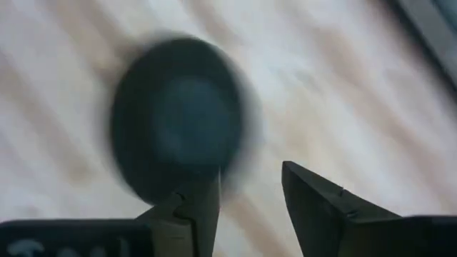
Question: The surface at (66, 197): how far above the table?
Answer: 0 millimetres.

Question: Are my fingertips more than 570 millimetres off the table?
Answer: Nope.

